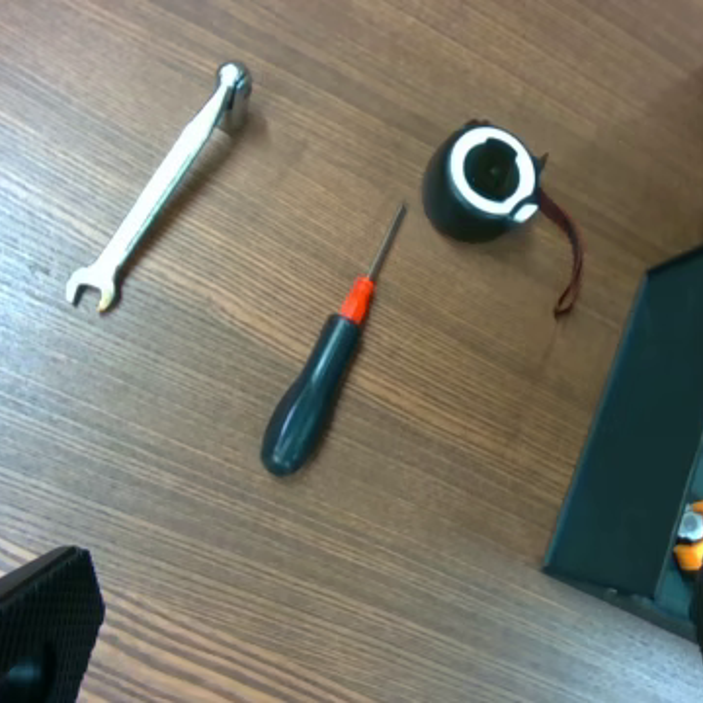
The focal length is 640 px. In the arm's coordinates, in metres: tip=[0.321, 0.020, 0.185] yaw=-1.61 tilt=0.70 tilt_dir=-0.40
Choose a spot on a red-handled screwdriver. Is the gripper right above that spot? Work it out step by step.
Red-handled screwdriver: at (307, 407)
Where the gripper would land: (271, 509)
Error right in the image ≈ 0.012 m
Error up in the image ≈ 0.046 m
Image right, in the arm's axes = (cos(yaw), sin(yaw)) = (cos(-1.61), sin(-1.61)) = (-0.039, -0.999)
Image up, in the arm's axes = (-sin(yaw), cos(yaw)) = (0.999, -0.039)
Move = error right · image right + error up · image up = 0.012 · (-0.039, -0.999) + 0.046 · (0.999, -0.039) = (0.045, -0.014) m
Goal = tip + move = (0.321, 0.020) + (0.045, -0.014) = (0.366, 0.006) m
Distance to move = √(0.045² + (-0.014)²) = 0.047 m
Lined up (within 0.02 m)? 0.047 ≥ 0.02, so no
